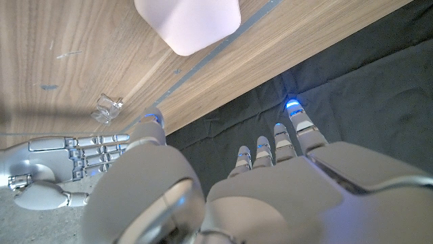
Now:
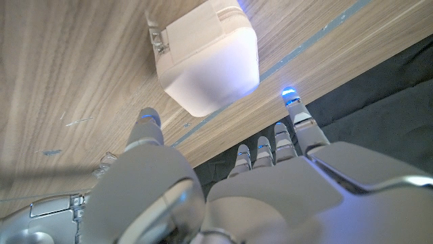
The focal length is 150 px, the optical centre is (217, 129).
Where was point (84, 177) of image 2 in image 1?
[84, 119]
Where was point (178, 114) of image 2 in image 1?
[167, 57]
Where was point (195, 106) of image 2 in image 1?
[178, 41]
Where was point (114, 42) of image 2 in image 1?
out of view
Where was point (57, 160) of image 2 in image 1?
[56, 97]
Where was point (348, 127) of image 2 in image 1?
[340, 88]
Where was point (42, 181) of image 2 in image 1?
[46, 118]
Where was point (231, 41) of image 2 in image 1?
out of view
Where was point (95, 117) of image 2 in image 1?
[83, 51]
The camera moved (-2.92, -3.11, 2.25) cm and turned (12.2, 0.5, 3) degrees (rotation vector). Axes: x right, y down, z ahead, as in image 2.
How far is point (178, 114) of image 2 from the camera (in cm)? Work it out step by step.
Match in image 1: (167, 57)
Lens distortion: small, but non-square pixels can throw off triangulation
Depth by eye: about 27.7 cm
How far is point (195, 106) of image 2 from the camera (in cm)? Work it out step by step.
Match in image 1: (178, 41)
Lens distortion: small, but non-square pixels can throw off triangulation
Depth by eye: about 17.7 cm
